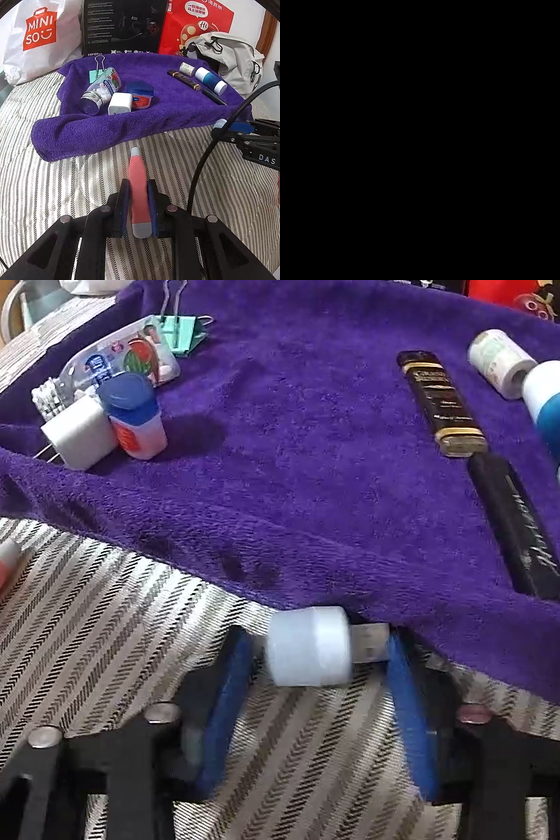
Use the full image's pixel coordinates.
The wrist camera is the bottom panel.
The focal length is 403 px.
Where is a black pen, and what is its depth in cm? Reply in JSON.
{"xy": [441, 397], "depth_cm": 17.6}
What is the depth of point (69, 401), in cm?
17.2
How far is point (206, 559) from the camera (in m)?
0.116
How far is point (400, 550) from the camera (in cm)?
14.0
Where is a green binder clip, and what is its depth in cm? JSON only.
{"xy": [186, 332], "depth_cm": 21.9}
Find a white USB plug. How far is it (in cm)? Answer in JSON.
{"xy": [310, 646], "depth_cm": 10.5}
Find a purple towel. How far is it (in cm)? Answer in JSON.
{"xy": [310, 417], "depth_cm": 18.3}
